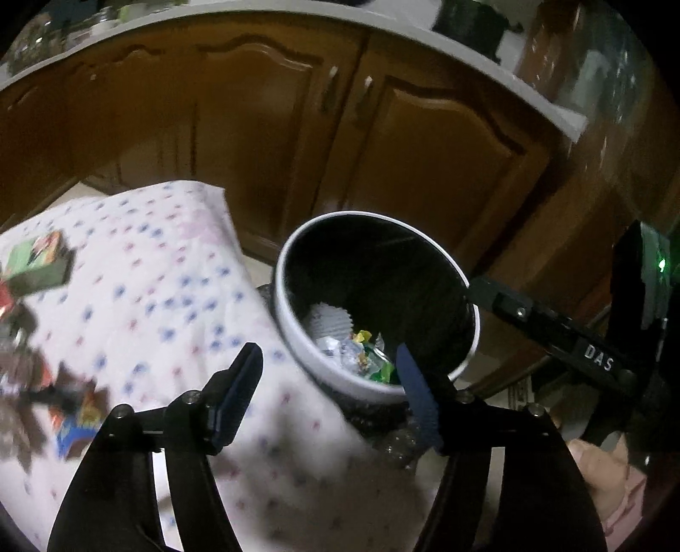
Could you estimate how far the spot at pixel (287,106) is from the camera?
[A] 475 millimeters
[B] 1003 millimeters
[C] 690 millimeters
[A]

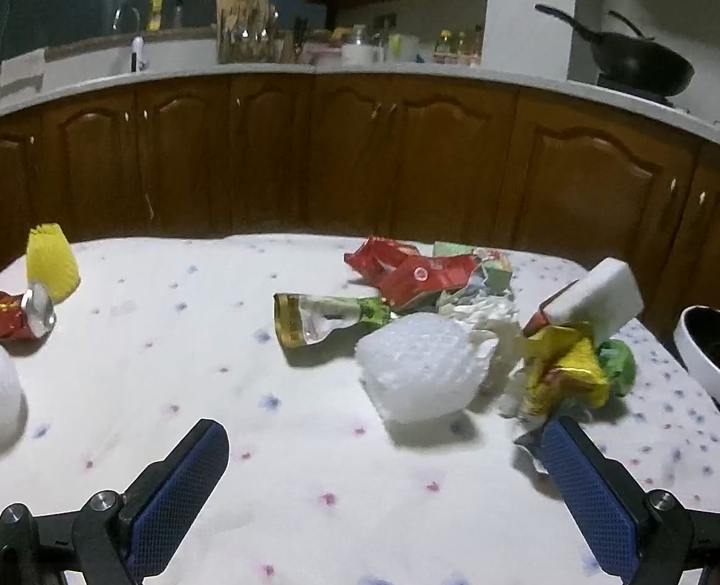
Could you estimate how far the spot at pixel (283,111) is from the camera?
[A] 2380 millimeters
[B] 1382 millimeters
[B]

